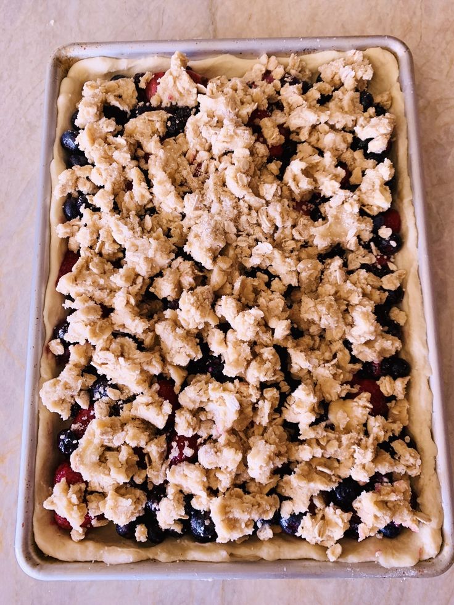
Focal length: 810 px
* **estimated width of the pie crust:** 0.23 meters
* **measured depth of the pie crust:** 0.51 meters
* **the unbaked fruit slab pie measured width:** 0.23 meters
